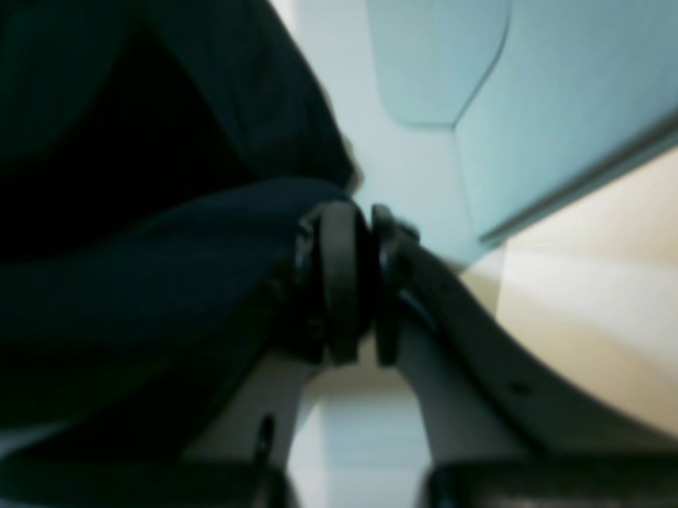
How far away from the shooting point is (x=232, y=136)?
258 millimetres

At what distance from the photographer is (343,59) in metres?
0.317

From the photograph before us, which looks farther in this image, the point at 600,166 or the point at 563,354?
the point at 563,354

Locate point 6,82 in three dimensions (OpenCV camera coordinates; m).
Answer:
(-0.210, -0.108, 0.255)

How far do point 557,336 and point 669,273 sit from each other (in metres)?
0.125

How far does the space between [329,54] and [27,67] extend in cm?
20.6

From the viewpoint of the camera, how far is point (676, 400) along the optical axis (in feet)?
0.917

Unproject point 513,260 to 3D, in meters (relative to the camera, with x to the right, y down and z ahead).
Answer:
(0.135, 0.005, 0.292)

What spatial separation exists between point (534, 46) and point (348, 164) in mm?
138

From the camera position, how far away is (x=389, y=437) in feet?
0.813

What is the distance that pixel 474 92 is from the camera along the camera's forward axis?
276 millimetres

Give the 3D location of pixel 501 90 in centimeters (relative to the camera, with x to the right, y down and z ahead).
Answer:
(10.3, -10.4, 24.1)

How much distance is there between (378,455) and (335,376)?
0.056 meters

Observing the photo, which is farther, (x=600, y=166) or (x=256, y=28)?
(x=256, y=28)

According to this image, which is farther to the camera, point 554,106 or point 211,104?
point 211,104

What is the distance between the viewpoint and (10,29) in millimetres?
265

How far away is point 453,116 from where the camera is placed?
12.22 inches

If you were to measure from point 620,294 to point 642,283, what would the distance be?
0.99 inches

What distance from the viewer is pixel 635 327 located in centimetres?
29.1

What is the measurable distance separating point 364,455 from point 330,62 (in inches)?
11.51

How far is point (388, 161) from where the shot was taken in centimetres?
29.9
